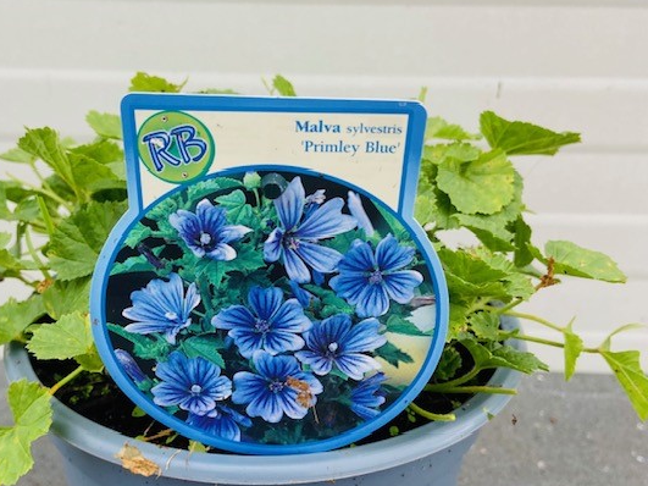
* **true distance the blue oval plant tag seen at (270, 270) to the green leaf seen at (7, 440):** 11.0 centimeters
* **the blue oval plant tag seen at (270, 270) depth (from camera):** 41.9 centimeters
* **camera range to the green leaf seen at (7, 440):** 43.8 centimeters
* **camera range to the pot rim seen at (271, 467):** 42.1 centimeters
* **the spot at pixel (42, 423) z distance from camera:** 43.3 centimeters
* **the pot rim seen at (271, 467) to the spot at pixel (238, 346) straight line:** 4.2 centimeters
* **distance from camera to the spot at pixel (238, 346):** 42.5 centimeters
